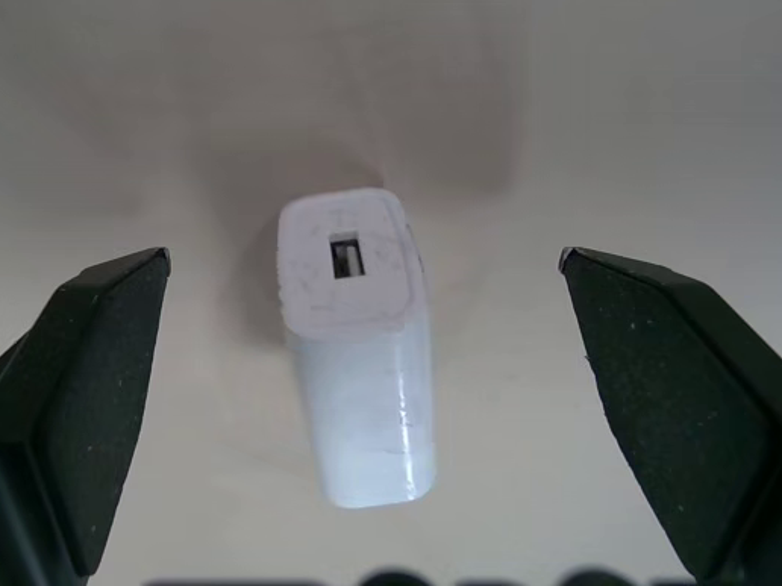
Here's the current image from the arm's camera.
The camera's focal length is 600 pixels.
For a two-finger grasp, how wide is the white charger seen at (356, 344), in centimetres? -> about 2.0 centimetres
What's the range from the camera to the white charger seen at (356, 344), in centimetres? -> about 8.5 centimetres
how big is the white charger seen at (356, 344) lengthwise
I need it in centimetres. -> about 5.5 centimetres
